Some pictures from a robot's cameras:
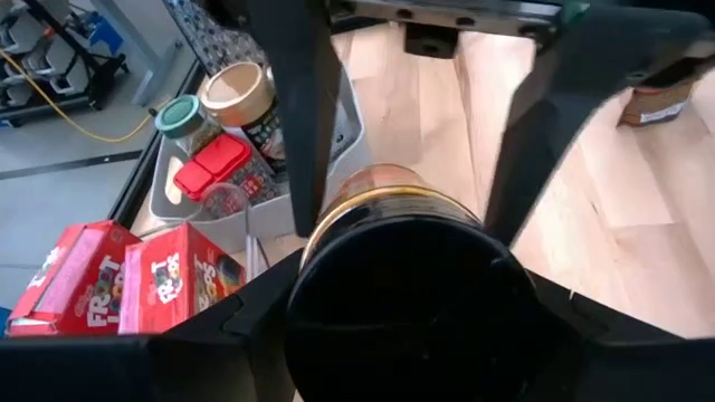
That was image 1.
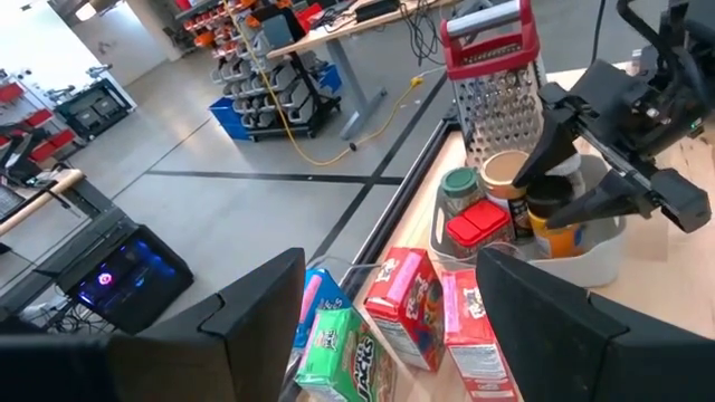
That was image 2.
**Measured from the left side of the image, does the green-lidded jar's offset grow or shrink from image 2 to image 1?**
Shrink.

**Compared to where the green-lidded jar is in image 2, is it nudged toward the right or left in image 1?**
Left.

